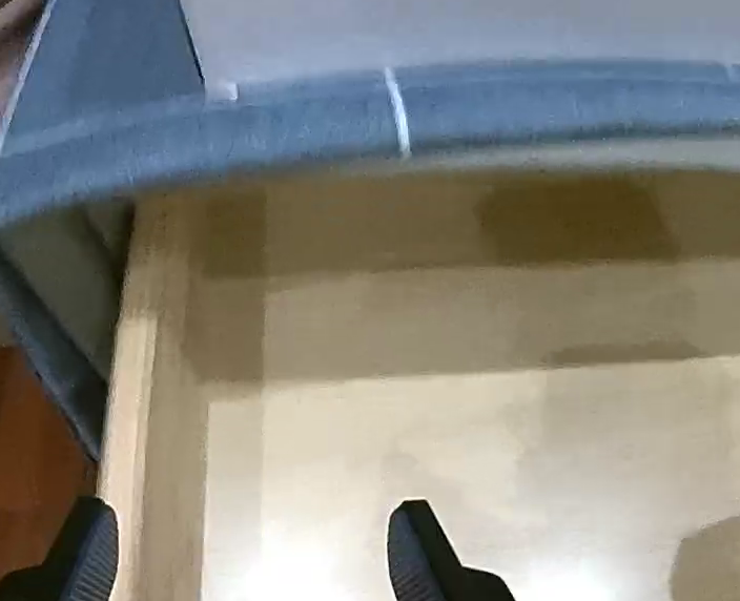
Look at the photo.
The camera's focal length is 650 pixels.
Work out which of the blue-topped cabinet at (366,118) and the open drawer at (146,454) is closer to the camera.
The blue-topped cabinet.
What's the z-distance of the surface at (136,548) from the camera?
0.178 m.
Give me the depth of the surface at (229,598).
0.235 m.
